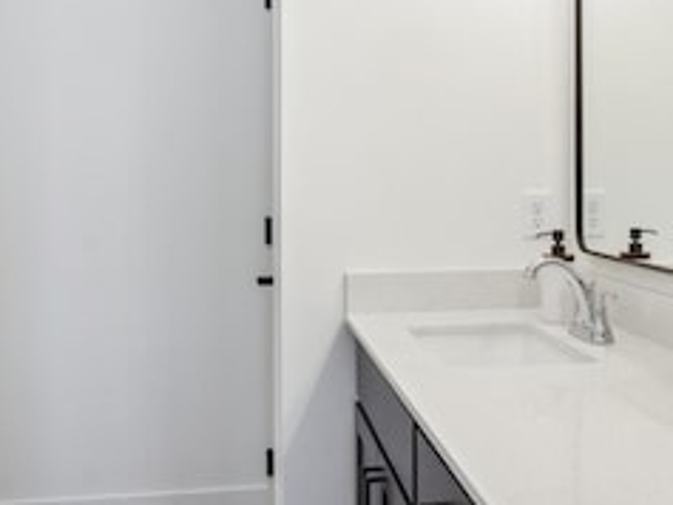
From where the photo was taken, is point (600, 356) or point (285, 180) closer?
point (600, 356)

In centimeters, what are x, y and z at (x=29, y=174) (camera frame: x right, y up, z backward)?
(-99, 27, -311)

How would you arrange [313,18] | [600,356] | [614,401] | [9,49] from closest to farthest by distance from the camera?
[614,401]
[600,356]
[313,18]
[9,49]

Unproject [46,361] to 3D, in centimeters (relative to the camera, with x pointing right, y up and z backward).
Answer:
(-93, -35, -318)

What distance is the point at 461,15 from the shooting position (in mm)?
2273

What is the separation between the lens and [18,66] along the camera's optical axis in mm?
3078

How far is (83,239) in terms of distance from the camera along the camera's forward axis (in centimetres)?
316

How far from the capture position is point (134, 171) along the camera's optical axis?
3146mm

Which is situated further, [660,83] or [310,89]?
[310,89]

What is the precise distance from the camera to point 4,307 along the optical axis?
3.15 m

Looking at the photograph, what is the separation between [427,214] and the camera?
7.56 feet

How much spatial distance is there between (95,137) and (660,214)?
1962 mm

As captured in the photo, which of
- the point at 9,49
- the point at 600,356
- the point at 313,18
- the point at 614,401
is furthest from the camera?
the point at 9,49

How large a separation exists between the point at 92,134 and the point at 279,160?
3.57ft

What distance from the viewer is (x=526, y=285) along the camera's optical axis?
2.35 m

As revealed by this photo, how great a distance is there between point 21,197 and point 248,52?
2.88ft

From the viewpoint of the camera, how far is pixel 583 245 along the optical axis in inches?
89.9

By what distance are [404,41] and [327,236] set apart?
53 cm

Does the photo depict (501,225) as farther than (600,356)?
Yes

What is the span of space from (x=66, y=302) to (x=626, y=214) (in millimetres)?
1932

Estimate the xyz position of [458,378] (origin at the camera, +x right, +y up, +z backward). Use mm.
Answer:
(220, -220, -1617)

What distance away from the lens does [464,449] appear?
121cm

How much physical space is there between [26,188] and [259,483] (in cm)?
127
